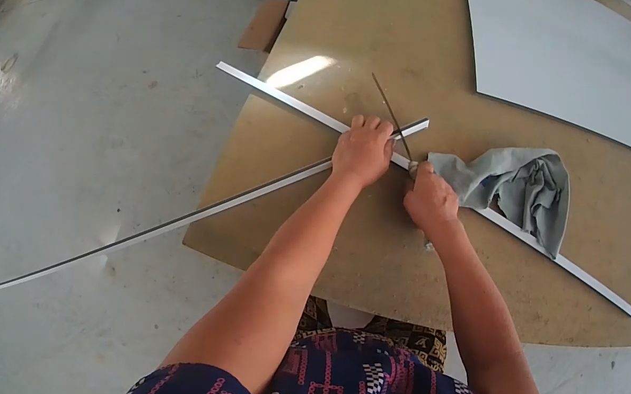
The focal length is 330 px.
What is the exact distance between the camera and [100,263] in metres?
1.082

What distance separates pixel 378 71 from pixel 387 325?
47.7 centimetres

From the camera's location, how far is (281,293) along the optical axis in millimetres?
289

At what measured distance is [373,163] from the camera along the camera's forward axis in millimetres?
481

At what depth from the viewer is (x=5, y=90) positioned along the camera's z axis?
5.308 ft

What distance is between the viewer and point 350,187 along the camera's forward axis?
18.03 inches

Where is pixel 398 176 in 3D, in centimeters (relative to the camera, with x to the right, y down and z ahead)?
(13.5, -3.1, 51.9)

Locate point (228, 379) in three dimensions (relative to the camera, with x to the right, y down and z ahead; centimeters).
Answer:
(-5.5, 12.9, 19.5)

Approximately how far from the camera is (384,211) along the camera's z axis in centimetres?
51.2

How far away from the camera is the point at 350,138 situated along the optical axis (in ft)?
1.635

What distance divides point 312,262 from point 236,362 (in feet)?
0.502

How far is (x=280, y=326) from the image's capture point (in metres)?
0.270

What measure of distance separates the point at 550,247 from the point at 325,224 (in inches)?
16.55

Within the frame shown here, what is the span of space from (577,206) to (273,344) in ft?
2.158

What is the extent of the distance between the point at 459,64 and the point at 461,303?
0.478 m

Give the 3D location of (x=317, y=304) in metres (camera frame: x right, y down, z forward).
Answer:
(0.006, 0.193, 0.560)

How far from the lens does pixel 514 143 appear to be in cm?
54.0
